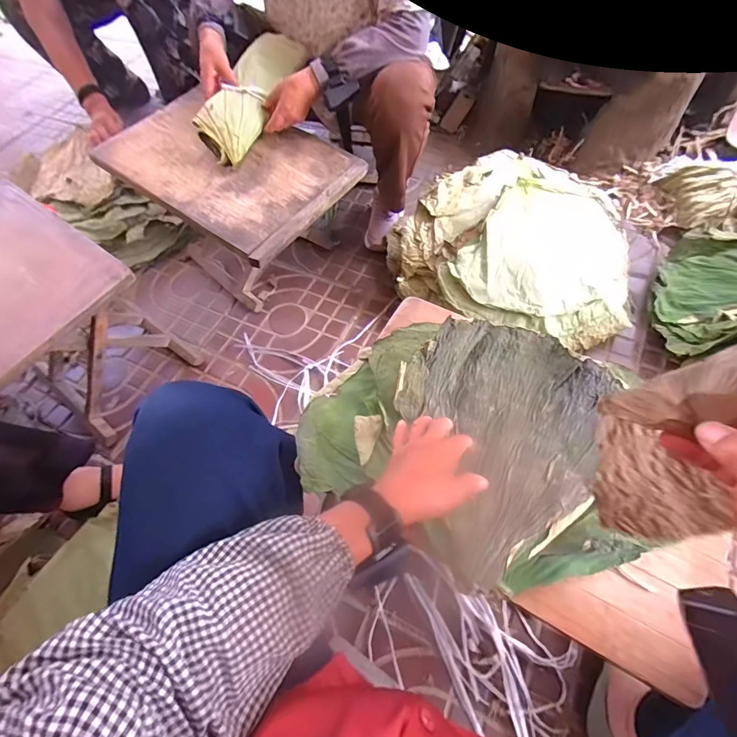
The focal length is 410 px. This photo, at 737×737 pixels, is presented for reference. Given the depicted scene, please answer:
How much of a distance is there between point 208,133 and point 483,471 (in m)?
0.765

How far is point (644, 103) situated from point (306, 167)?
0.874 meters

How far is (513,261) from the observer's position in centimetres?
84.1

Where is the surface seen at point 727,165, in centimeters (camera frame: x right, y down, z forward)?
(92.5, -52.3, 105.3)

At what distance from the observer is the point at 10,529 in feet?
2.570

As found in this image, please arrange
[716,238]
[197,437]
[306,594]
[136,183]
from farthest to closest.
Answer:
[716,238] > [136,183] > [197,437] > [306,594]

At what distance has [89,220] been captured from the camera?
1035mm

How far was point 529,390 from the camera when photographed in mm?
547

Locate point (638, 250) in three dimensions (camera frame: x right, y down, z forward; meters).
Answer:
(0.696, -0.305, 1.051)

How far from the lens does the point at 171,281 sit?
109.6 cm

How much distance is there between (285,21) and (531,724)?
1.333m

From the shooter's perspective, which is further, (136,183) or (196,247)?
(196,247)

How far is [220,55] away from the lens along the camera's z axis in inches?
31.74

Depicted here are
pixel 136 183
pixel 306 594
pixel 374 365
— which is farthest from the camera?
pixel 136 183

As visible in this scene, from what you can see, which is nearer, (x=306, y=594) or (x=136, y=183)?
(x=306, y=594)

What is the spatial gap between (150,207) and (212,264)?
0.231 meters

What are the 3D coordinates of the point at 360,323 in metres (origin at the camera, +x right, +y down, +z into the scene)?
(-0.021, -0.112, 1.016)

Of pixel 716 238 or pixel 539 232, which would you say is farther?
pixel 716 238

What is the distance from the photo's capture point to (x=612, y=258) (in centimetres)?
88.4

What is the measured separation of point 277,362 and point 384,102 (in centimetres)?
57.7

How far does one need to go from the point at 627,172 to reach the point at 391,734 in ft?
4.498

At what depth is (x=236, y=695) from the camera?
27.2 centimetres

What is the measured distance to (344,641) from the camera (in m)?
0.658
